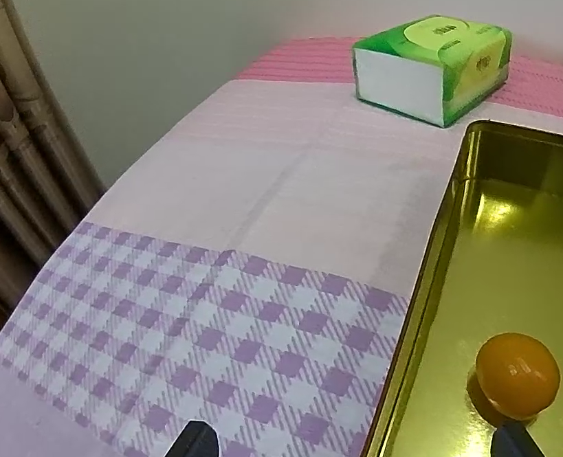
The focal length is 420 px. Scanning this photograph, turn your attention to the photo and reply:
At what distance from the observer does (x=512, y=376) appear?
0.14 meters

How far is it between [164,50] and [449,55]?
55.6cm

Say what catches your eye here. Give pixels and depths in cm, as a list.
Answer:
- green tissue box [433, 69]: 30.8 cm

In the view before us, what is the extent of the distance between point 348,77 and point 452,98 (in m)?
0.15

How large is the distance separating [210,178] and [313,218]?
0.356 feet

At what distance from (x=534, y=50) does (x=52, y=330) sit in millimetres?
570

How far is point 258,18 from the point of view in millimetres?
586

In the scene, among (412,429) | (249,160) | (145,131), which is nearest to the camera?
(412,429)

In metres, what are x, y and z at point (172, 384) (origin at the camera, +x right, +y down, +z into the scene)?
(-0.061, 0.081, 0.215)

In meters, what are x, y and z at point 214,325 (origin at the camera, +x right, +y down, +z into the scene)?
(-0.039, 0.054, 0.236)

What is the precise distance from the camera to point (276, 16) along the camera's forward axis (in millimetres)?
571

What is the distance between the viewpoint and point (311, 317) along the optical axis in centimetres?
22.3

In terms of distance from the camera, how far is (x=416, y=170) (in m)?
0.30

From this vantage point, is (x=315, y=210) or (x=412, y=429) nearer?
(x=412, y=429)

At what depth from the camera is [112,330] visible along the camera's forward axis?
0.25 m

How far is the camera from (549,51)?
41.1 cm

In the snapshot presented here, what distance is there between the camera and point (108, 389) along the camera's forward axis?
22.3 cm

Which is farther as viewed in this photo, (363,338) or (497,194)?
(497,194)
